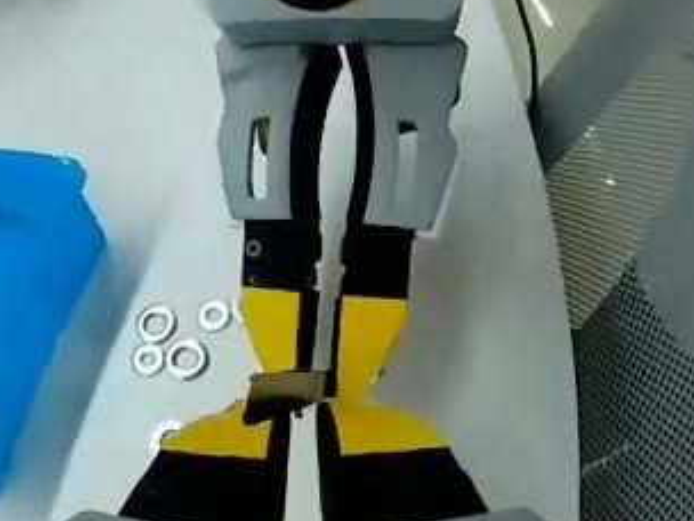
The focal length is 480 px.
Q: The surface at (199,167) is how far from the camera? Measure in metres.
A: about 0.267 metres
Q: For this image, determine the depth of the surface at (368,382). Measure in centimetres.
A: about 15.1 centimetres
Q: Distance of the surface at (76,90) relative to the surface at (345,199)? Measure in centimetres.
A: about 23.4 centimetres
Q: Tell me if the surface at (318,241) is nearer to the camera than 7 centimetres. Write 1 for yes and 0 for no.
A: 0
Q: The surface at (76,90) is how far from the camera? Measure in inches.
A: about 12.3 inches
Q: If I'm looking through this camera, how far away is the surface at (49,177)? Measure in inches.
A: about 8.0 inches
